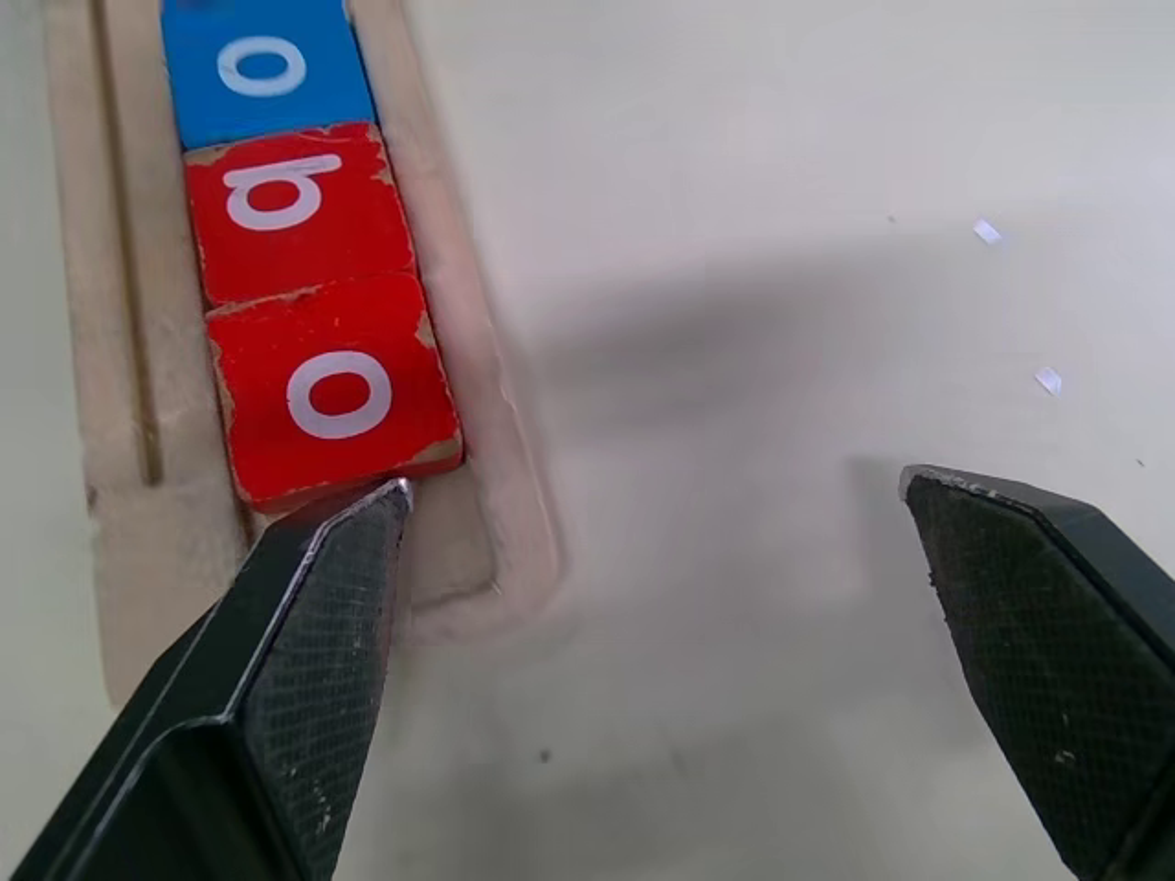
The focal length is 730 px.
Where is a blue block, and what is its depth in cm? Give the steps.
Location: (259, 68)
Endpoints: (171, 76), (357, 46)
Apparent span = √((357 - 171)² + (76 - 46)²) = 188 px
Actual span ≈ 3.2 cm
Depth = focal length × actual span / apparent span = 730 × 3.2 / 188 = 12.4 cm
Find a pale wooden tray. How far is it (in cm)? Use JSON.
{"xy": [173, 533], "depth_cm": 10.2}
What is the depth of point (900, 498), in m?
0.116
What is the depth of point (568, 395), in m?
0.122
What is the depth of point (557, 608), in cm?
11.0
